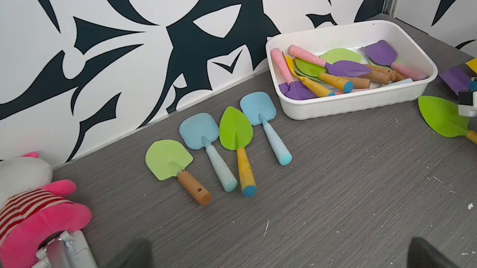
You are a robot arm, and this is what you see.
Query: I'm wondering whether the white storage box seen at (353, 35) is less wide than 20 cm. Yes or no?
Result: No.
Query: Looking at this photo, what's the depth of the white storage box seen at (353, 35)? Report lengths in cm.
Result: 71.2 cm.
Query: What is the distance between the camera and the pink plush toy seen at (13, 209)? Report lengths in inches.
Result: 15.1 in.
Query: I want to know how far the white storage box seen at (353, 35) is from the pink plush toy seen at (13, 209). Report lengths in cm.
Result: 75.2 cm.
